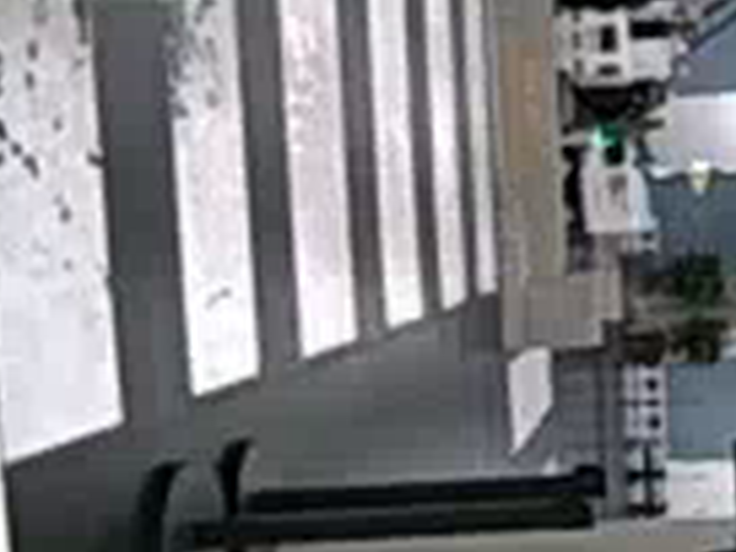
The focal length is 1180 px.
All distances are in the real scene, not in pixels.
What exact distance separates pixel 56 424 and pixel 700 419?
1053.2 cm

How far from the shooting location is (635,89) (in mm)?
10225

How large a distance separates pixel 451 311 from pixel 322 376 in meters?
1.86

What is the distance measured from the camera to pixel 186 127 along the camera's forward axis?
2.79m

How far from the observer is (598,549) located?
9.285 ft

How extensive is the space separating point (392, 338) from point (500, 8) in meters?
3.33

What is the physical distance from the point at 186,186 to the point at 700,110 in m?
9.88

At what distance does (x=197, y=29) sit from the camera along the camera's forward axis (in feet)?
9.40

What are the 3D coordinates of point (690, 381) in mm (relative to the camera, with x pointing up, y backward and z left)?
(-1108, -11916, -3359)

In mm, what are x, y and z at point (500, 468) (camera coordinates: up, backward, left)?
(-1062, -6455, -738)

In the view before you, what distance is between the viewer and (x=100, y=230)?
2.40 m

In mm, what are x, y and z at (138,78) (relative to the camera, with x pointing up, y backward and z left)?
(402, -2581, 446)

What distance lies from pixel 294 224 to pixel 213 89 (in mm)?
599

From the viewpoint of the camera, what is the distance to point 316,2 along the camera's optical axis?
3.71 metres

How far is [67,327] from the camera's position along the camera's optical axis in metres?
2.27

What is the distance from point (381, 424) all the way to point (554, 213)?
3591 mm

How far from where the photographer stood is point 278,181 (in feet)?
10.91

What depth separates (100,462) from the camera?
2.35m
